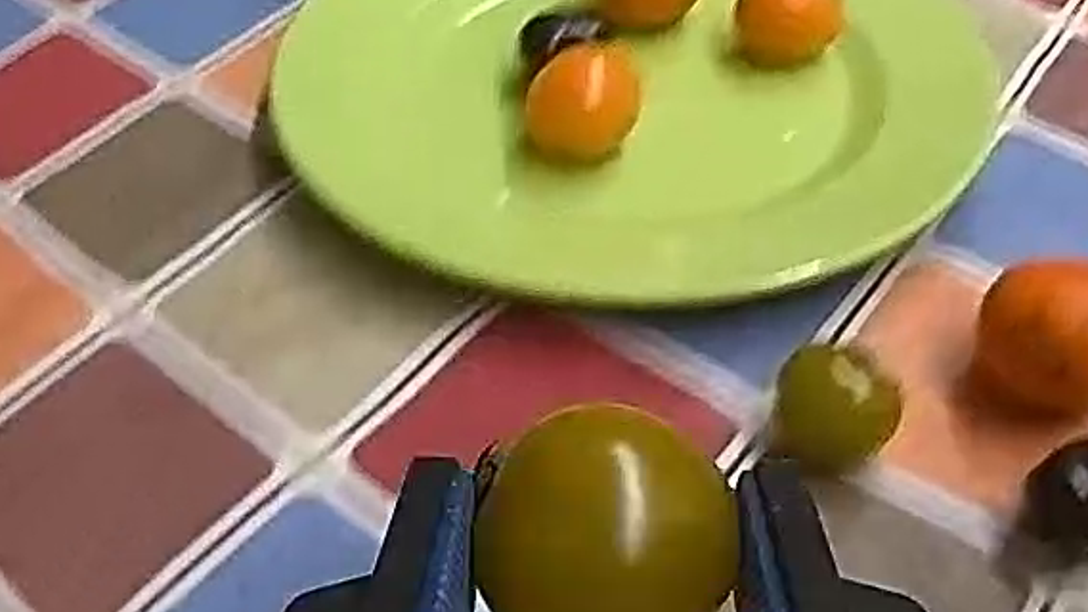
**Let me know whether the smaller green tomato @ x=836, y=404 exceeds 2.8 inches in width. True or false?**
false

**Find the depth of the dark plum @ x=1083, y=500. Roughly is fine.**
9 inches

**Can you see whether the green plate @ x=769, y=215 or the mandarin @ x=1060, y=333 is farther from the camera?**
the green plate

**If you stretched a string from the dark plum @ x=1083, y=500 straight to the green plate @ x=769, y=215, how long would it be? Roughly is fine.**
5 inches

